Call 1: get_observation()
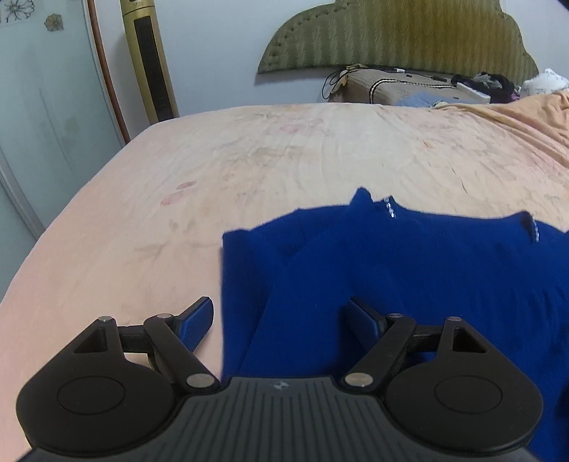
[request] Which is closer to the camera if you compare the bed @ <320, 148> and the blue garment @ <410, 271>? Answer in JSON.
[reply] {"result": "blue garment"}
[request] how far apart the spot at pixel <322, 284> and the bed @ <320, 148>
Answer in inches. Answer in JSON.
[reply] {"result_in": 9.4}
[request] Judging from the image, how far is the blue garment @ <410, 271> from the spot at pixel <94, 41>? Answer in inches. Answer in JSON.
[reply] {"result_in": 57.8}
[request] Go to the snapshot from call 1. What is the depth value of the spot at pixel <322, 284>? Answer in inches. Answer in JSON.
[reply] {"result_in": 6.6}
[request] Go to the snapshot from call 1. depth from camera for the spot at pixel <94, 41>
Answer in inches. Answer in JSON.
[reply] {"result_in": 30.3}
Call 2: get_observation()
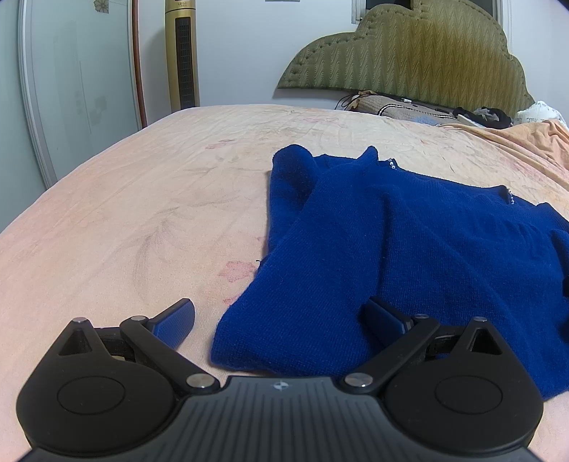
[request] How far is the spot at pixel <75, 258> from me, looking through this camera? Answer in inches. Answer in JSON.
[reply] {"result_in": 6.6}
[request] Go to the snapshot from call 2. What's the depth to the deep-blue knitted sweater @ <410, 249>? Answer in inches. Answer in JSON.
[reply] {"result_in": 6.6}
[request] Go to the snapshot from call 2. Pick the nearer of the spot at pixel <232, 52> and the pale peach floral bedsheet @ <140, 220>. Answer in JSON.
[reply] {"result": "pale peach floral bedsheet @ <140, 220>"}
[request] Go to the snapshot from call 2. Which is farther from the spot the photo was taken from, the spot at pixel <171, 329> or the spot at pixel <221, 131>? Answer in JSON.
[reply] {"result": "spot at pixel <221, 131>"}
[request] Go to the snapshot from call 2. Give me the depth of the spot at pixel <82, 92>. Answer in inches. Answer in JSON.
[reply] {"result_in": 26.5}
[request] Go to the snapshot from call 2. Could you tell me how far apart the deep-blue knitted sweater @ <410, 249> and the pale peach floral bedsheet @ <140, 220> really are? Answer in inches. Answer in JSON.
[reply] {"result_in": 8.5}
